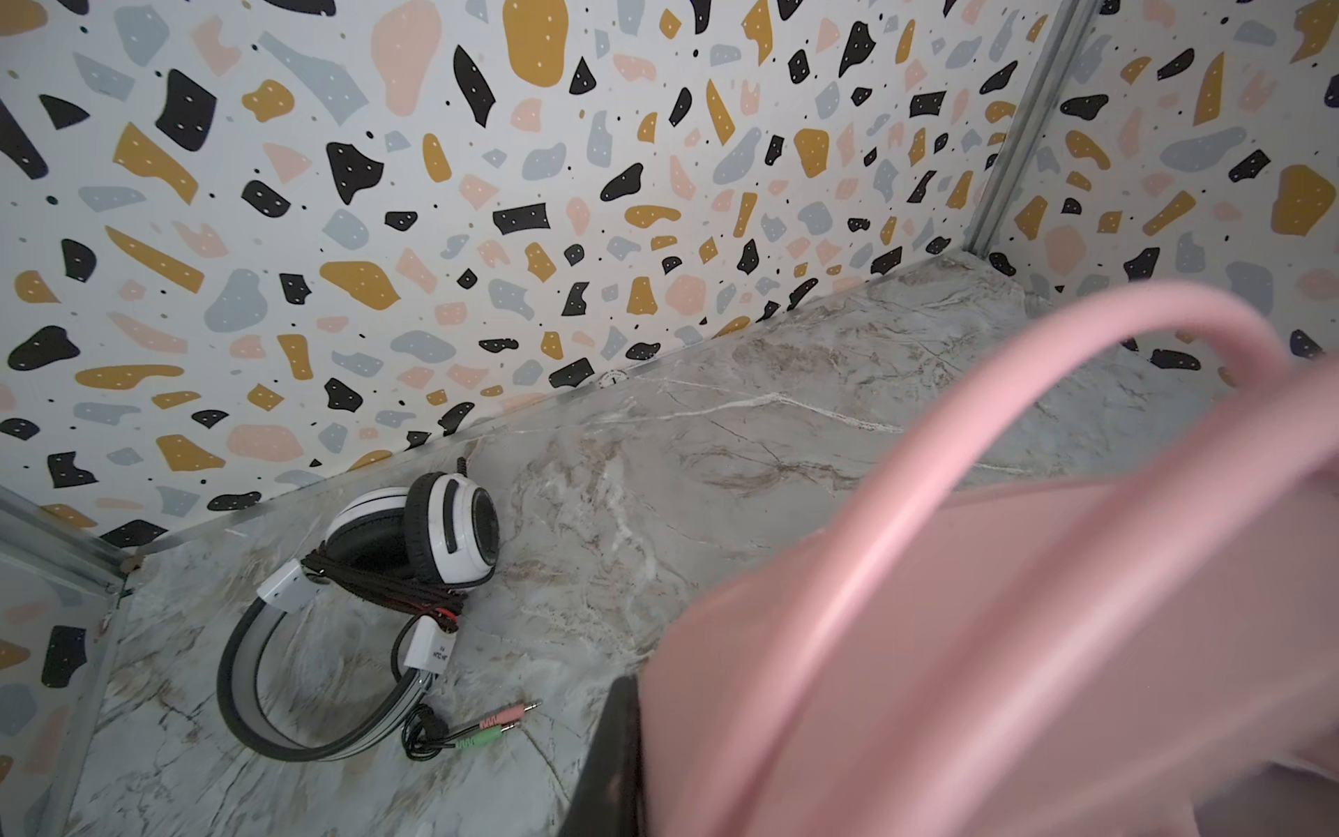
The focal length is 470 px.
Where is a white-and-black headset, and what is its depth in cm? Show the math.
Pixel: (411, 542)
Endpoints: (310, 555), (430, 687)
Size in the image = sqrt((430 - 310)^2 + (687 - 555)^2) = 178 px
Real size ≈ 14.3 cm
Distance = focal length * real size / size in the image = 470 * 14.3 / 178 = 37.8 cm
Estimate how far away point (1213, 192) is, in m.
0.51
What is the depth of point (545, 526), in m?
0.48
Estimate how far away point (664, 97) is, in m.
0.45
